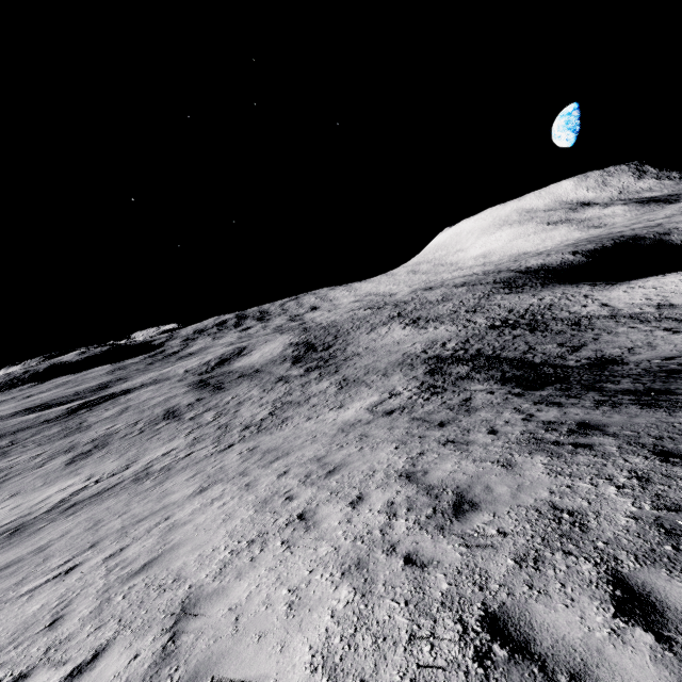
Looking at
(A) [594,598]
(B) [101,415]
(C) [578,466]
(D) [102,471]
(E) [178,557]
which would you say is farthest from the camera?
(B) [101,415]

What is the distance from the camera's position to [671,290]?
3375cm

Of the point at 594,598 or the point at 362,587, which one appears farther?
the point at 362,587

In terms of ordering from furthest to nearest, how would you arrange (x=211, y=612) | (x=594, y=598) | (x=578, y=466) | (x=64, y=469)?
(x=64, y=469) → (x=578, y=466) → (x=211, y=612) → (x=594, y=598)

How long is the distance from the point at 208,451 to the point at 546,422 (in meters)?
15.8

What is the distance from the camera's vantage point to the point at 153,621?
450 cm

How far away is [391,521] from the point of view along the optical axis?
505 centimetres

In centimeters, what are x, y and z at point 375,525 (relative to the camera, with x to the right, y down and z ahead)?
(51, 274, 506)

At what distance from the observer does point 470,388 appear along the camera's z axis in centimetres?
1727

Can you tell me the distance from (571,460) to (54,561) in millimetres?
12049

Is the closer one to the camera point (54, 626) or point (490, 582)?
point (490, 582)

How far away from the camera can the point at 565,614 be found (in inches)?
107

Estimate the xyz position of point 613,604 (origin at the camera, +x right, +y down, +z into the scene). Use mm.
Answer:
(2155, 2088, 2699)

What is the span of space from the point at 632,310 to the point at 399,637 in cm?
3954

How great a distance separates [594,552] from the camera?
3314mm

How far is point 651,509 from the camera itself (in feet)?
11.9

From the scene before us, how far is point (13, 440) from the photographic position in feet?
132

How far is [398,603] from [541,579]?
53.5 inches

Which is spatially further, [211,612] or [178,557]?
[178,557]

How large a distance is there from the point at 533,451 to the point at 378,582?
418cm

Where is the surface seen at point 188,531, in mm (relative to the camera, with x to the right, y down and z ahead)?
(-3367, 4188, 7508)

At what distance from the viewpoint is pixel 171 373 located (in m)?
69.2

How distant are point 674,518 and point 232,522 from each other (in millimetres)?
6973
